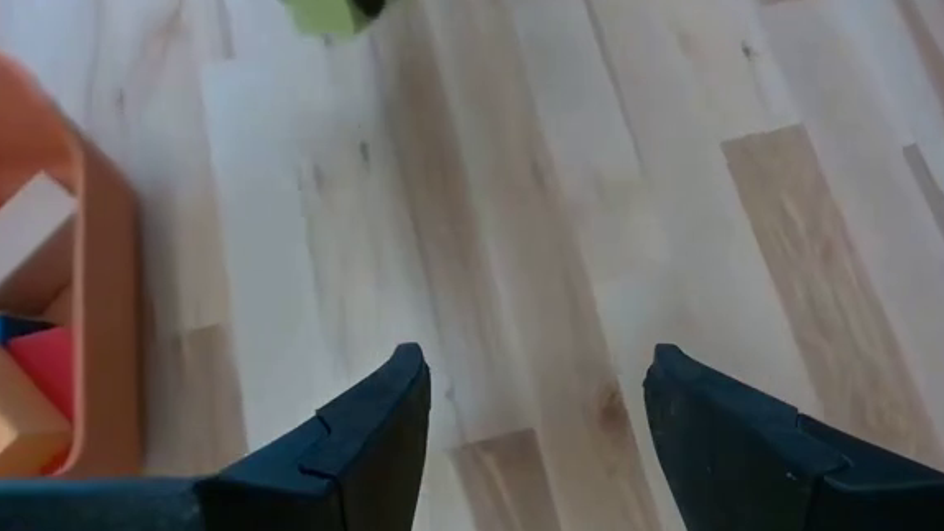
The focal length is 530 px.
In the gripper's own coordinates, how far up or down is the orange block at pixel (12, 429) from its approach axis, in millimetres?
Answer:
63mm down
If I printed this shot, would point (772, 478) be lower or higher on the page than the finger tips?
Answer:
lower
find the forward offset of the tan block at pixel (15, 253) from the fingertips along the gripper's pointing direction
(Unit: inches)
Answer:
~5.0in
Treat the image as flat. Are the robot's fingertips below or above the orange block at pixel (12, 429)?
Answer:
above
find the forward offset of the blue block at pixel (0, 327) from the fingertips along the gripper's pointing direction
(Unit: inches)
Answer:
~4.3in
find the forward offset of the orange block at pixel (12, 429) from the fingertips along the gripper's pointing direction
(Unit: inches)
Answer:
~2.6in
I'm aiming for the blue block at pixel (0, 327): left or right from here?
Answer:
left
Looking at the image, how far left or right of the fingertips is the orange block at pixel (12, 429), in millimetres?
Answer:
186mm to the left
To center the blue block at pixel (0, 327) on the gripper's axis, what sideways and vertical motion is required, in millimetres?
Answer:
220mm to the left / 41mm down
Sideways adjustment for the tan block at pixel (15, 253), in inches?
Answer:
8.7in to the left
